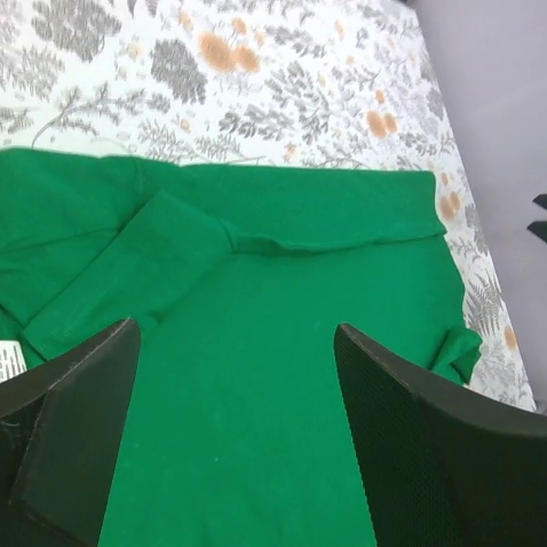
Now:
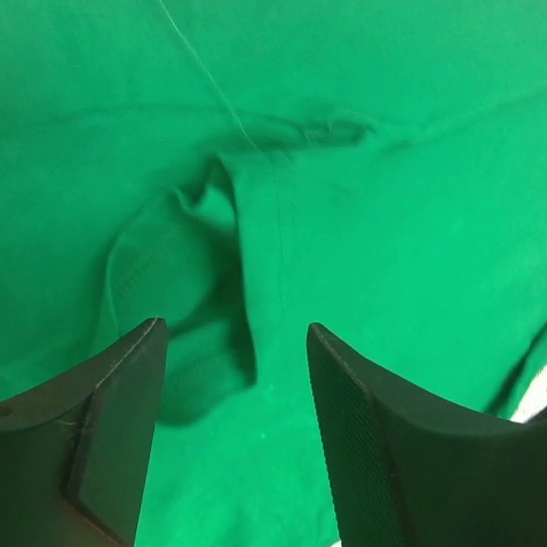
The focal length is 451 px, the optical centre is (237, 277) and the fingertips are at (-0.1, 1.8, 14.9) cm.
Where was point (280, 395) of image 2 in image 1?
[226, 422]
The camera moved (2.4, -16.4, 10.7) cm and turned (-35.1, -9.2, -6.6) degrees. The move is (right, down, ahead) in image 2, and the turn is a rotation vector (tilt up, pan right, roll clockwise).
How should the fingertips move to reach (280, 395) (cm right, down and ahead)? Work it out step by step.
Same point in image 1: (226, 422)
Lens distortion: small
Without the rotation = (226, 422) rotated by (35.1, 9.2, 6.6) degrees = (301, 139)
Shift in y = 139 - 395 = -256 px
Pixels from centre = 139 - 277 = -138 px
Depth = (focal length * move down - pixels from centre * move ahead) / shift = (451 * (-16.4) - (-138) * 10.7) / (-256) = (-7396.4 - (-1476.6)) / (-256) = -5919.8 / (-256) = 23.1 cm
Right of the camera = (x - centre x) * depth / focal length = (280 - 237) * 23.1 / 451 = 2.2 cm
Down from the camera = (y - centre y) * depth / focal length = (395 - 277) * 23.1 / 451 = 6.0 cm
From the fingertips = (right, down, depth) - fingertips = (2.2, 6.0, 23.1) - (-0.1, 1.8, 14.9) = (2.3, 4.2, 8.2) cm
Between the fingers? no
